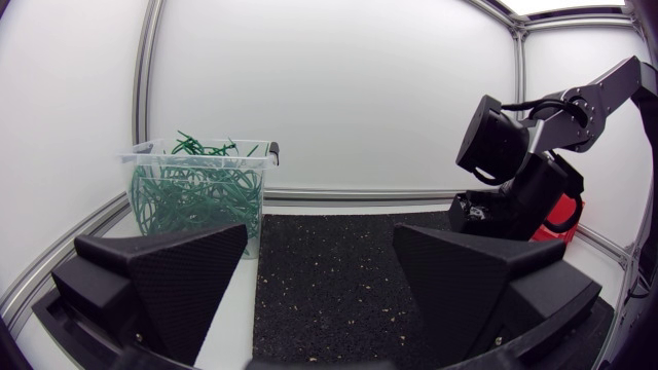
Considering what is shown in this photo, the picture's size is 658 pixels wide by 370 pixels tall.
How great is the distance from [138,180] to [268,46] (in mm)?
441

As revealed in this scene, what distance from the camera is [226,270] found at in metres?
0.091

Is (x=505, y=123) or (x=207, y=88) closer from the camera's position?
(x=505, y=123)

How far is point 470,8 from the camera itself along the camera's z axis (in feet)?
1.903

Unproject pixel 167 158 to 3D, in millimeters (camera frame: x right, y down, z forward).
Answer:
(-214, -12, 279)

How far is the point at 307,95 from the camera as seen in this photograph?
585 mm

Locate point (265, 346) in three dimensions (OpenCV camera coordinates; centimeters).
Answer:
(-5.5, 18.5, 18.4)

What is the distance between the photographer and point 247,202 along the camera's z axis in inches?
12.97

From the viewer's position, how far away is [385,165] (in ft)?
2.204

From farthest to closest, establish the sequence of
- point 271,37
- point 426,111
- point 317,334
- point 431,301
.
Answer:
1. point 426,111
2. point 271,37
3. point 317,334
4. point 431,301

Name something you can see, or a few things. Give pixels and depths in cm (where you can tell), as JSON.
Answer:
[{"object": "bin", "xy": [200, 190], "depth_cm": 30.9}, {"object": "red box", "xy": [563, 214]}]

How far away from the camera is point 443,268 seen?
0.069m

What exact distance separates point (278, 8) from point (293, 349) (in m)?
0.694

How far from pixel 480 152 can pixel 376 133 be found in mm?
479

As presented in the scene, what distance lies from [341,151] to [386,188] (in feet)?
0.609

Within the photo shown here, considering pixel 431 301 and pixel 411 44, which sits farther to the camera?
pixel 411 44

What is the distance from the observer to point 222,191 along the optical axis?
1.034 ft

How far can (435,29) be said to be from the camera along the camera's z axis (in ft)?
1.923
